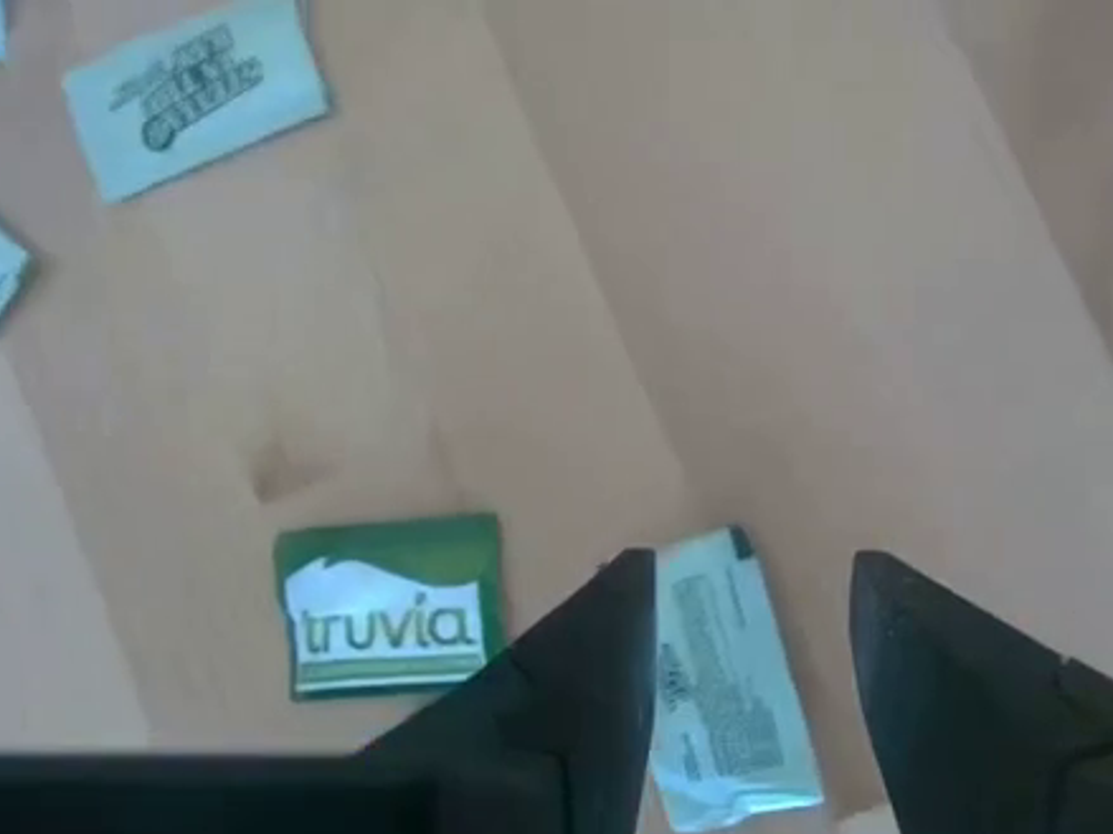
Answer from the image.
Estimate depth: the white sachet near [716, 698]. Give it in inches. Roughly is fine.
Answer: About 7 inches from the camera.
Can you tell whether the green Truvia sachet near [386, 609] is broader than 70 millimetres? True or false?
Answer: False.
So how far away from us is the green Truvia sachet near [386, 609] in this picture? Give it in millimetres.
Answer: 187 millimetres.
